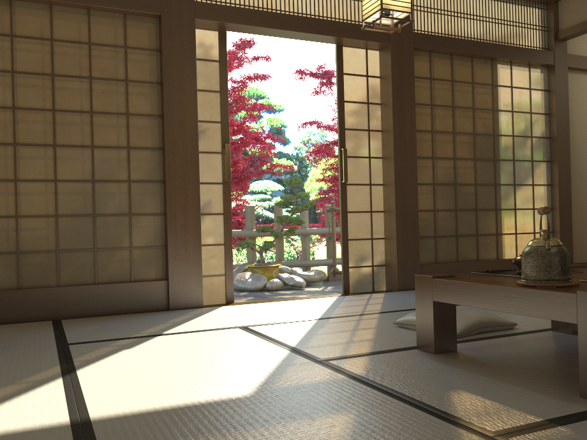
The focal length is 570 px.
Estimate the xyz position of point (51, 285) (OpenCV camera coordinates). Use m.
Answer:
(-1.71, 0.46, 3.98)

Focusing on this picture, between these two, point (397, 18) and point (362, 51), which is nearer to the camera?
point (397, 18)

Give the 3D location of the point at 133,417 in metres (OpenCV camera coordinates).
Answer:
(-0.50, 0.62, 1.77)

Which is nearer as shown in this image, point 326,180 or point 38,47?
point 38,47

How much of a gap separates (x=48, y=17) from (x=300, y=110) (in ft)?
25.7

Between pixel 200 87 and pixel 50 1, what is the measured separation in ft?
3.99

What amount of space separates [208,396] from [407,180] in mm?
3580

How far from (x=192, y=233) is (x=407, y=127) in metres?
2.21

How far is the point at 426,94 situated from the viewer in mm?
5373

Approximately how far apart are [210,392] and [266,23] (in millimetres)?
3417

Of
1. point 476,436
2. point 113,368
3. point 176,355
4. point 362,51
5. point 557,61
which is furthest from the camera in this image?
point 557,61

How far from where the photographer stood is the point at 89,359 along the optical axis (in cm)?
260

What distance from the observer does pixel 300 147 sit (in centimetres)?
1157

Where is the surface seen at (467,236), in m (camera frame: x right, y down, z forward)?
(1.69, 0.16, 5.52)

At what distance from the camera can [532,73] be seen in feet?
19.5

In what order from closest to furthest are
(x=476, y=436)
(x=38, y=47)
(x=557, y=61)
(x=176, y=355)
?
(x=476, y=436) < (x=176, y=355) < (x=38, y=47) < (x=557, y=61)

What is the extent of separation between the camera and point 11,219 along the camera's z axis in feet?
12.7

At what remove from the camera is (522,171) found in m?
5.86

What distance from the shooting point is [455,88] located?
5.52 metres

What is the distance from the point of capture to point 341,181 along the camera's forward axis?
200 inches

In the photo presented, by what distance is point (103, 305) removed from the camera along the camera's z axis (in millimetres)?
4070

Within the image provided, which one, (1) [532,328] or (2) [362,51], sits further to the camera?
(2) [362,51]

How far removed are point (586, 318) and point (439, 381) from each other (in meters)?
0.55
